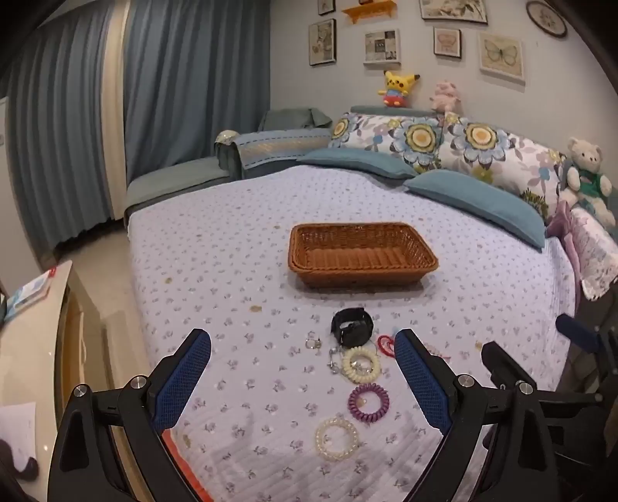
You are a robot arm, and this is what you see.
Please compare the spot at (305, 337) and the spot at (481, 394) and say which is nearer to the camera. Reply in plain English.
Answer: Of the spot at (305, 337) and the spot at (481, 394), the camera is closer to the spot at (481, 394).
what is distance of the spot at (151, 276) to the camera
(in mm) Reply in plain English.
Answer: The spot at (151, 276) appears at a camera distance of 471 mm.
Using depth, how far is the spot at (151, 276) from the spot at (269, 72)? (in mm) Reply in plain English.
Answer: Straight-line distance, the spot at (151, 276) to the spot at (269, 72): 2626 mm.
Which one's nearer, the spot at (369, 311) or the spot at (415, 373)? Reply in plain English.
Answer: Between the spot at (415, 373) and the spot at (369, 311), the nearer to the camera turns out to be the spot at (415, 373).
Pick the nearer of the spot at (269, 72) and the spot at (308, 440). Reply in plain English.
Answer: Depth-wise, of the spot at (269, 72) and the spot at (308, 440), the nearer is the spot at (308, 440).
